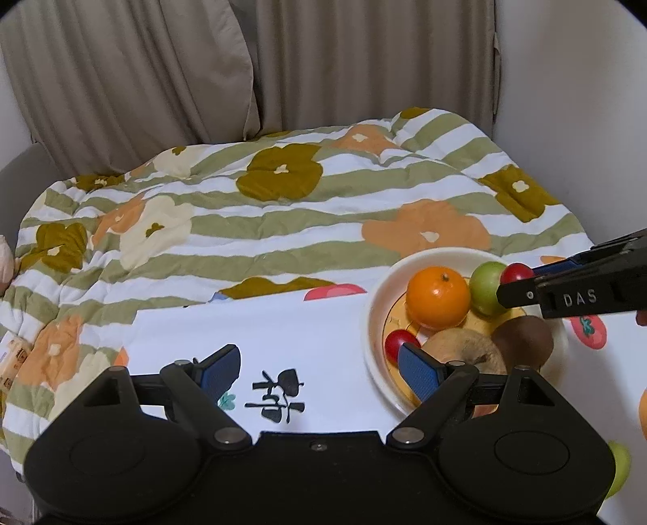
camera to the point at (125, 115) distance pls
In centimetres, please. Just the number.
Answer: 94.6
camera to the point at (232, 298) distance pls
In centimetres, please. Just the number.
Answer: 56.7
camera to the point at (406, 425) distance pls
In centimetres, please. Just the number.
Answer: 6.6
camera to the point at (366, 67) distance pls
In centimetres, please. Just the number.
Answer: 96.3
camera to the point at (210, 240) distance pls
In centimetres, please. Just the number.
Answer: 69.3
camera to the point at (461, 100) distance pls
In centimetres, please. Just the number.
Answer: 106.3
